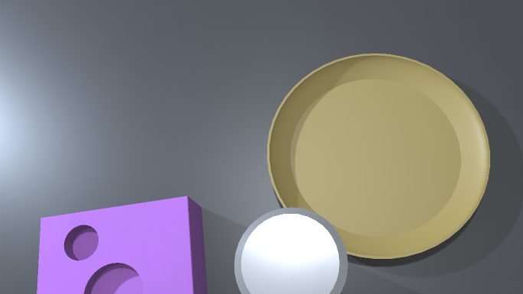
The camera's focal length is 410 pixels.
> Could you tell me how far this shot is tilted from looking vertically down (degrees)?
24
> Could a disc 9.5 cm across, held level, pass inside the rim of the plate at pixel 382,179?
Yes.
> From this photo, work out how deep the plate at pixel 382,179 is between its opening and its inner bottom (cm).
1.1
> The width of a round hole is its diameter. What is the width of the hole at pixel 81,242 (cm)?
2.6
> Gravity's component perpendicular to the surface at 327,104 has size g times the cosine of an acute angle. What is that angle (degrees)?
0
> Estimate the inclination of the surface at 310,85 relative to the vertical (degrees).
56
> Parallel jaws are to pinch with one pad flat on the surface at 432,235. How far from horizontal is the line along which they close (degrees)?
57
